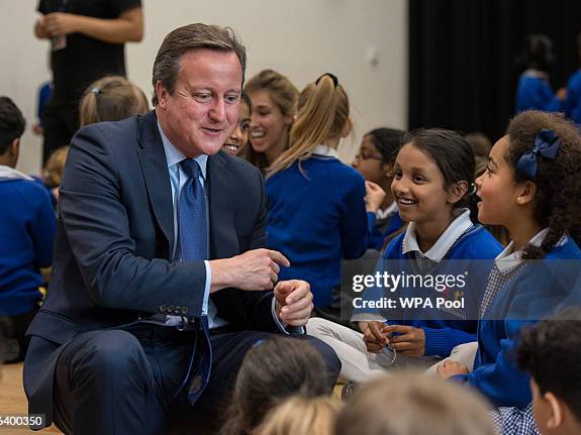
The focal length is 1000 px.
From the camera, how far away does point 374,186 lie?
4420 millimetres

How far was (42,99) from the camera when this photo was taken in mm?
5883

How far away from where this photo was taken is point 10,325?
3.90 metres

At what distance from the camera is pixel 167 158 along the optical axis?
2.53m

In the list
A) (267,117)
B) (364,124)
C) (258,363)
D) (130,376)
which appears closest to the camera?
(258,363)

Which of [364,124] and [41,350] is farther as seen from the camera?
[364,124]

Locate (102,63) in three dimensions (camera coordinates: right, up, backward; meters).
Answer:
(-0.87, 0.72, -4.63)

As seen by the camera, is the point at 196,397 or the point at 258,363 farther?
the point at 196,397

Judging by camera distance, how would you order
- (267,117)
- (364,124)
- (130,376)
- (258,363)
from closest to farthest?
(258,363) < (130,376) < (267,117) < (364,124)

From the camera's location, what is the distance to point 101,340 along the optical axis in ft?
7.17

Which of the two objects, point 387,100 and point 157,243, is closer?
point 157,243

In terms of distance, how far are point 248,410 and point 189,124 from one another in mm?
907

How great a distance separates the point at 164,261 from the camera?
2.33m

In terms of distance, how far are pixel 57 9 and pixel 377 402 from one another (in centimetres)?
390

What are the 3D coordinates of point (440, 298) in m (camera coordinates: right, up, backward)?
(0.45, -0.24, -3.01)

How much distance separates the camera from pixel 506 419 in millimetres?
2313

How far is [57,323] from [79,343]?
0.17m

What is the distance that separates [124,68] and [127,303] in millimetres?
2672

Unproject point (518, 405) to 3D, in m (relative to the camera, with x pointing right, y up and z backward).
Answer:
(0.54, -0.44, -2.36)

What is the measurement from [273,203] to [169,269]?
61.3 inches

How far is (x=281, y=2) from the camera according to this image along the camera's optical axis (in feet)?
24.6

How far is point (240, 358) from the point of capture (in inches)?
95.0

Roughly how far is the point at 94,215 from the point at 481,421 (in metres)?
1.34
